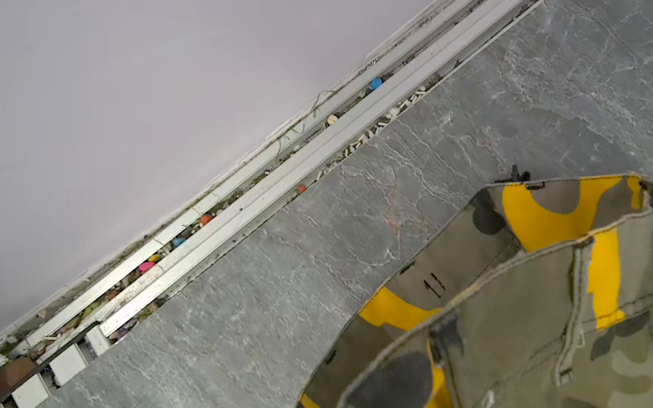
### Report the depth value at point column 337, row 199. Report lengths in millimetres. No need to be exact.
316

### In the actual world, point column 102, row 61 is how far from point column 337, row 199? Report lengths in millimetres. No need to be exact.
155

### What's nearer the camera in this picture, point column 102, row 61 or point column 108, row 187?
point column 102, row 61

